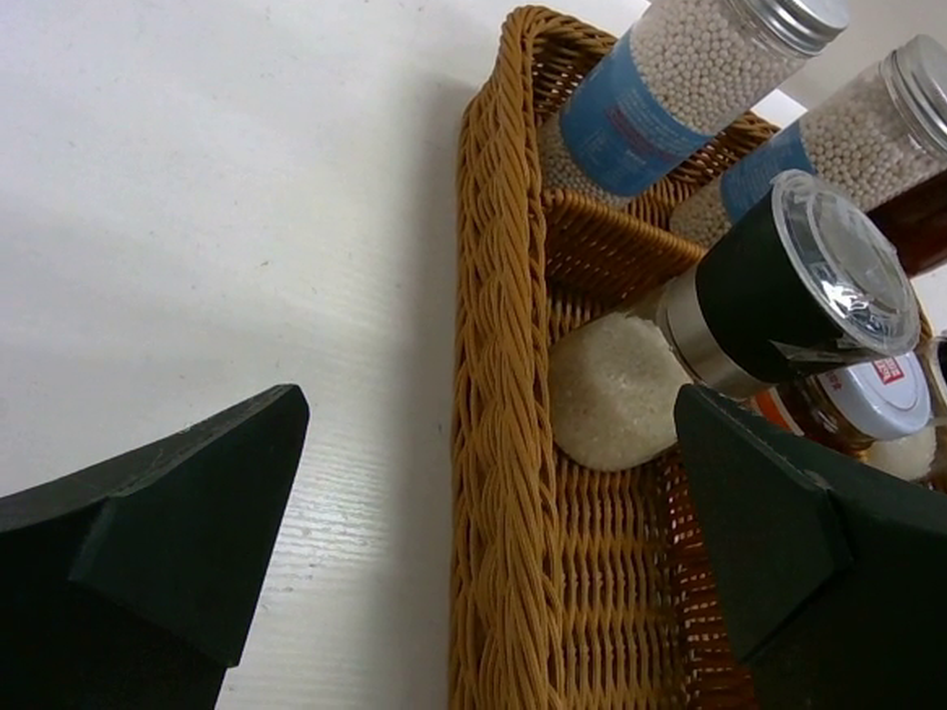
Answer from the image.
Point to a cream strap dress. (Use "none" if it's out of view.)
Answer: none
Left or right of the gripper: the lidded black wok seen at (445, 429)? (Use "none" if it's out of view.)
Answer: none
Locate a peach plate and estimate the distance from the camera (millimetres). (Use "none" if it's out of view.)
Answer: none
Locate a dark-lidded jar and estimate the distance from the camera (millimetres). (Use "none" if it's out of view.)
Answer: (782, 296), 173 millimeters
